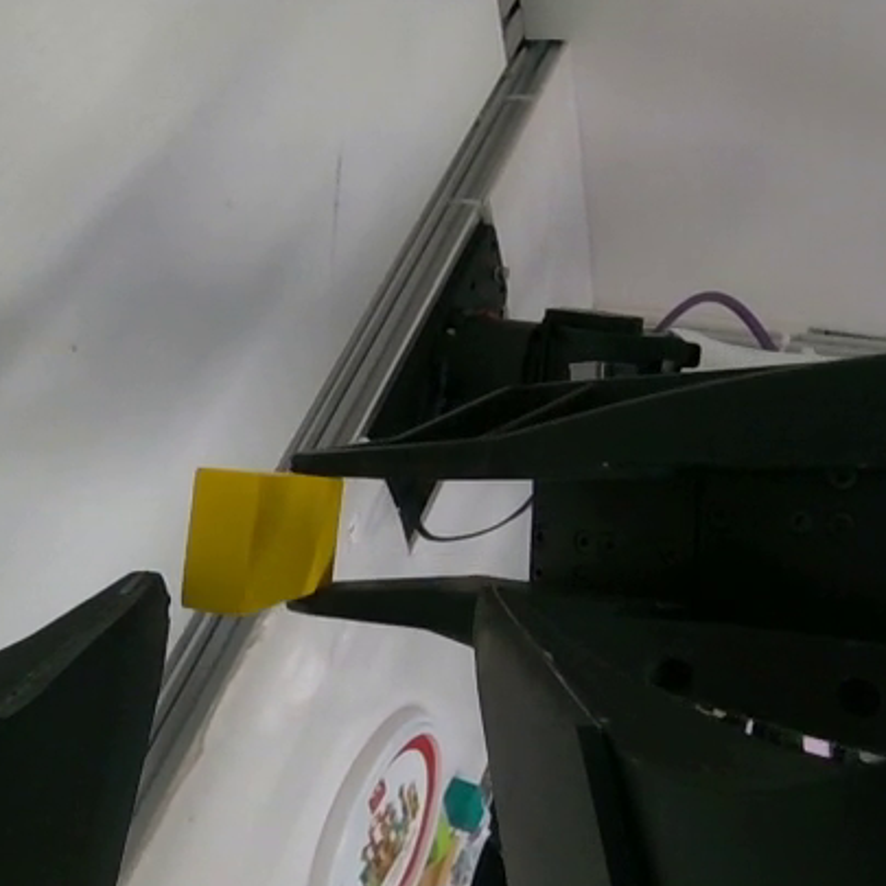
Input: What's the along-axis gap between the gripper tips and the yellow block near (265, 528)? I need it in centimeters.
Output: around 1cm
